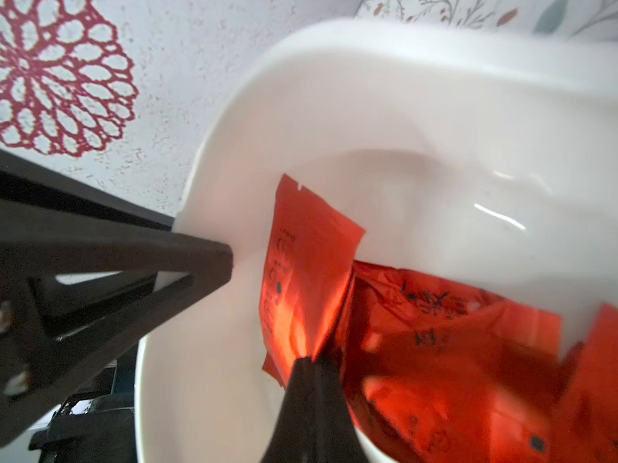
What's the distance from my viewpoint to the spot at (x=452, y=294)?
Roughly 10.6 centimetres from the viewpoint.
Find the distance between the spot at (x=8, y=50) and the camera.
Close to 28.9 centimetres.
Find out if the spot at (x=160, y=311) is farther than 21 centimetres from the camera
no
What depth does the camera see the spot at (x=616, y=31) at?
About 10.4 centimetres.
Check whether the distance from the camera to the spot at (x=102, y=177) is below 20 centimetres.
no
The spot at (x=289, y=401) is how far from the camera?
Maybe 7.4 centimetres.
